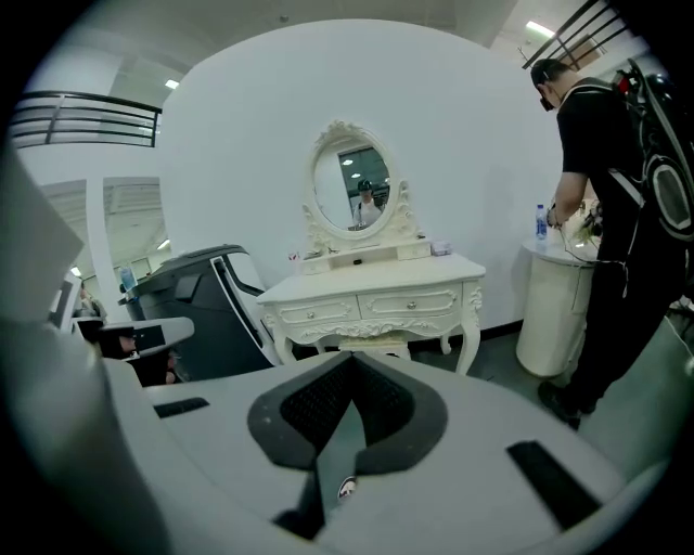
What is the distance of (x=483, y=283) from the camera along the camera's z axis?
887 millimetres

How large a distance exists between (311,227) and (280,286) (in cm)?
39.9

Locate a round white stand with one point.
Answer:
(553, 305)

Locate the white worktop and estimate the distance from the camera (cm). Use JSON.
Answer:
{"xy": [374, 281], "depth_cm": 62.9}

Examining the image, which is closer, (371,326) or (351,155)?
(371,326)

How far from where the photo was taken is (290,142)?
2.637ft

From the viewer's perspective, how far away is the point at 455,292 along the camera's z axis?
1.736ft

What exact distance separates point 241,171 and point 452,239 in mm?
1424

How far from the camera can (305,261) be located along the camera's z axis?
90.9 cm

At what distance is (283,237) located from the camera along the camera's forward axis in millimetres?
984

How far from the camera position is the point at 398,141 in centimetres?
74.3

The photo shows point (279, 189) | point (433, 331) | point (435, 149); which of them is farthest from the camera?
point (279, 189)

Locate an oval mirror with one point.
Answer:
[358,190]

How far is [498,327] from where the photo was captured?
3.185 ft

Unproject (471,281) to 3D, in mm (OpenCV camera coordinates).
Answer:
(436, 26, 514)

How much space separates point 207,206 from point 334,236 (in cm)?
108.7

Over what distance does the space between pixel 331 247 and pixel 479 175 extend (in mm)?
989

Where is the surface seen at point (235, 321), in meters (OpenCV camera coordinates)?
(-0.583, 0.242, 0.720)

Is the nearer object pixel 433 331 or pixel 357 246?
pixel 433 331

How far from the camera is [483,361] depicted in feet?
2.774
